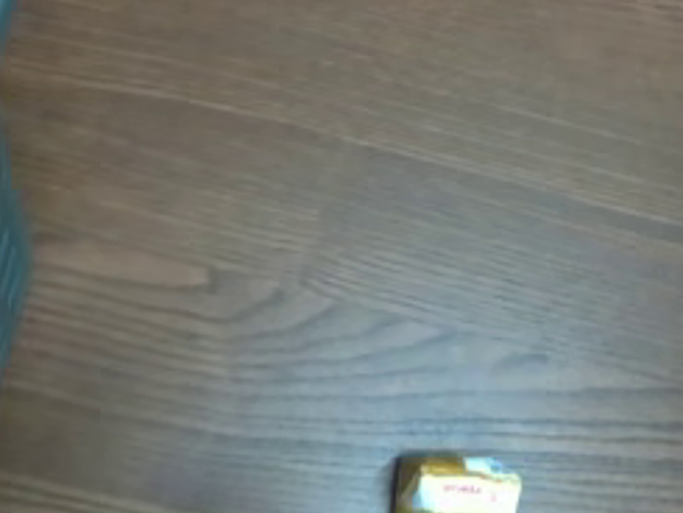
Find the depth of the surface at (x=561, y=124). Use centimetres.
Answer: ~52.4 cm.
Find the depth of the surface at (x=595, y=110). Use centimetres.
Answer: ~52.9 cm.
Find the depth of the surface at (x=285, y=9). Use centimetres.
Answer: ~52.0 cm.
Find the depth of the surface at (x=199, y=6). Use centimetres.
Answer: ~51.4 cm.
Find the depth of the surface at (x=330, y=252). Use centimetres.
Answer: ~48.8 cm.
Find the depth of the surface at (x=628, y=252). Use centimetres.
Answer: ~50.9 cm.
